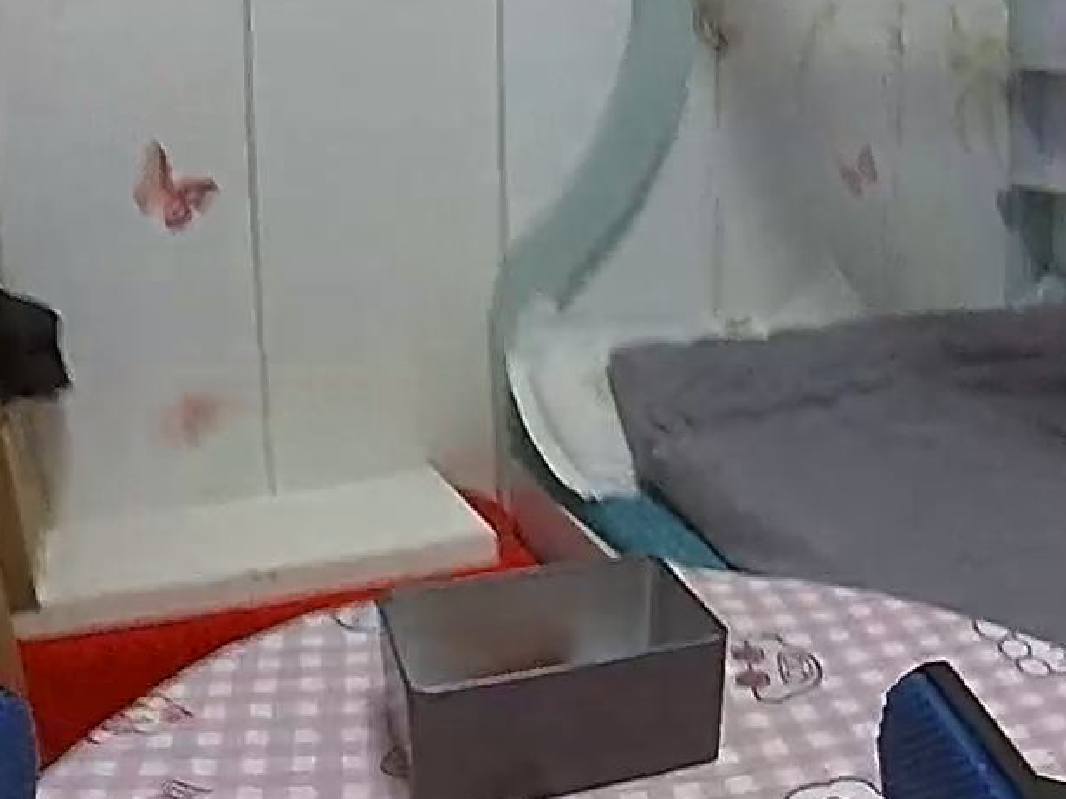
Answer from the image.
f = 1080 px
width across the dark grey rectangular box seen at (x=522, y=683):
0.143 metres
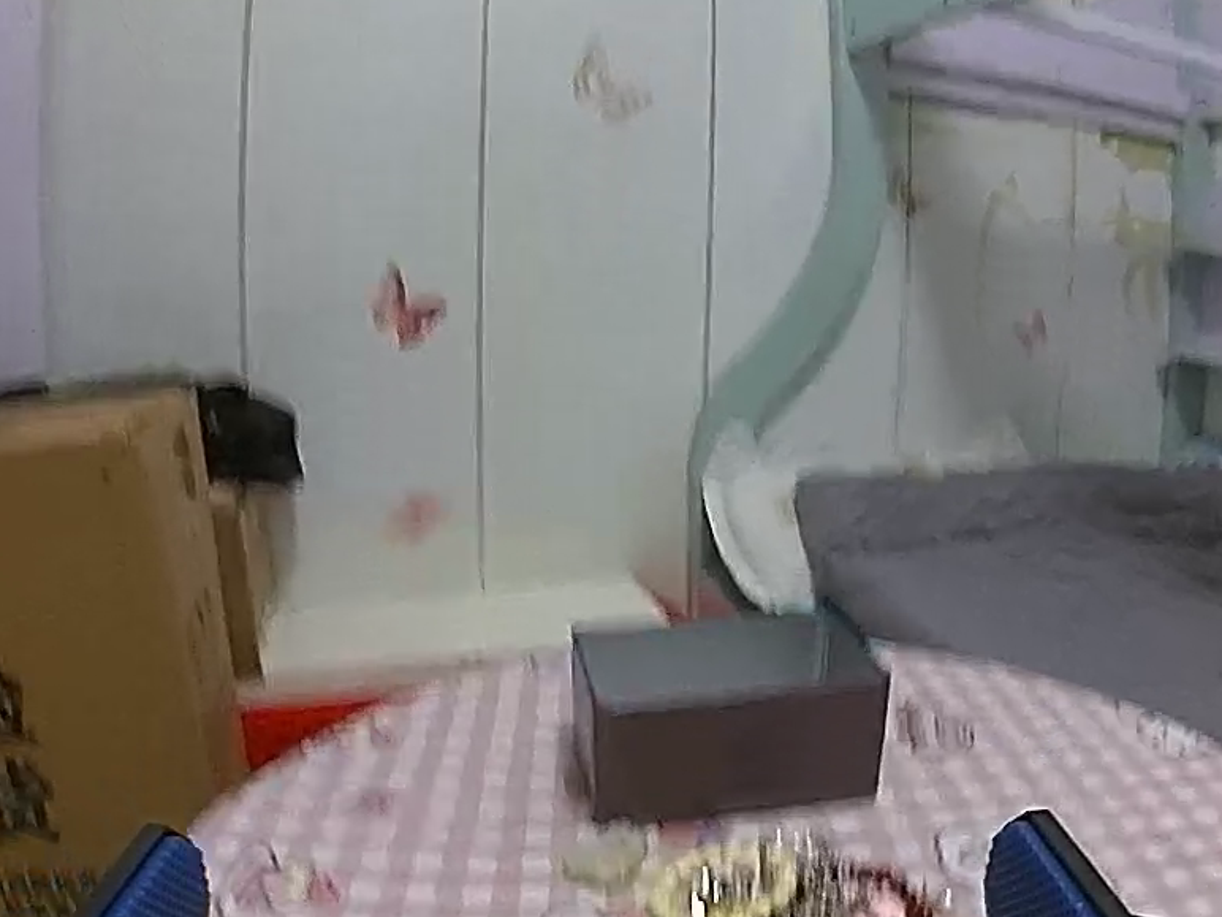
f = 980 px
width across the box seen at (x=728, y=713):
0.146 metres
